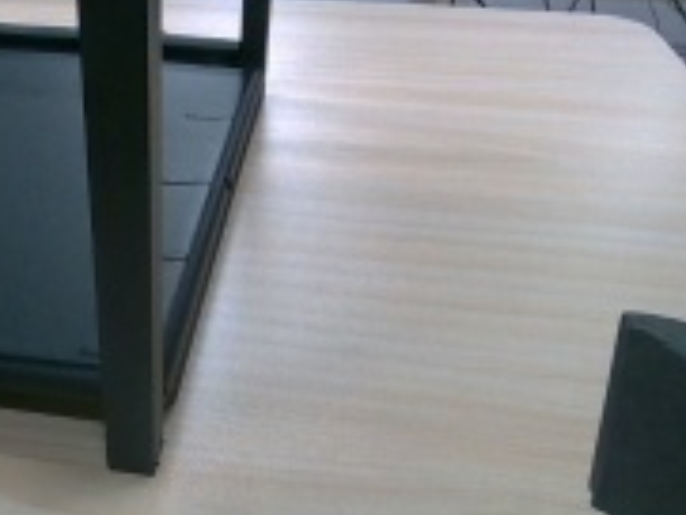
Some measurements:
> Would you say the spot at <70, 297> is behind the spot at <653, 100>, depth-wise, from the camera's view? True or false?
false
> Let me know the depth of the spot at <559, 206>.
12.0 inches
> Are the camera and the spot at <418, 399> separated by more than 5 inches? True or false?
true
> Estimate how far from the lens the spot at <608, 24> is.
19.6 inches
